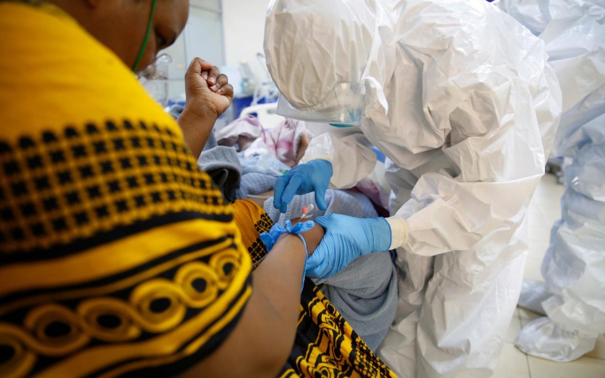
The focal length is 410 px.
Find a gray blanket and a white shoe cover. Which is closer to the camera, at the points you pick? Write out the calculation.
Gray blanket: pixel (361, 275), depth: about 102.1 cm
White shoe cover: pixel (554, 341), depth: about 135.9 cm
Comparison: 102.1 < 135.9
Answer: gray blanket
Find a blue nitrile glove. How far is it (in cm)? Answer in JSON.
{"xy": [346, 242], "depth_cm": 93.8}
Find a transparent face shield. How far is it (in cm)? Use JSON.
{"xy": [331, 106], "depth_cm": 91.9}
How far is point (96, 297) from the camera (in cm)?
45.1
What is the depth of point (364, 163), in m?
1.281
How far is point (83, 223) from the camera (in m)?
0.457
